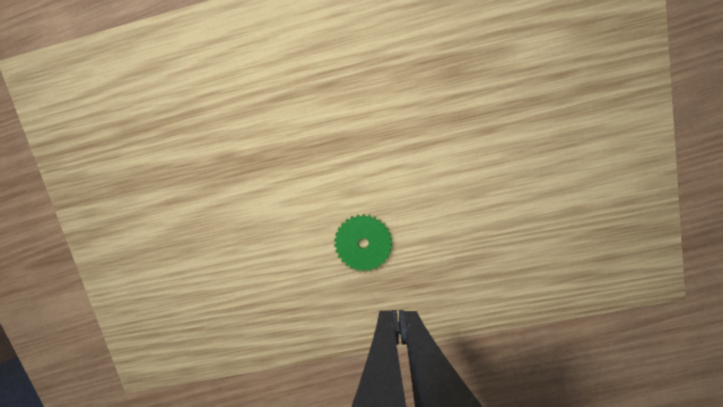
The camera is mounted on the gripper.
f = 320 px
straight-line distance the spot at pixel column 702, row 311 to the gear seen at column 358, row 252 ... 0.340 m.
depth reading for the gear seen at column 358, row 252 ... 0.316 m.
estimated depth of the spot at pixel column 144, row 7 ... 0.296 m.
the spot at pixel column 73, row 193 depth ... 0.330 m.
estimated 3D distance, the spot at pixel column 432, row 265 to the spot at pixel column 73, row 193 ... 0.370 m.
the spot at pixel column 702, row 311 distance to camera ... 0.316 m.
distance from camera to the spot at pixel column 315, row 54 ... 0.293 m.
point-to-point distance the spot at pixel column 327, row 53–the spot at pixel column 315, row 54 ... 0.010 m.
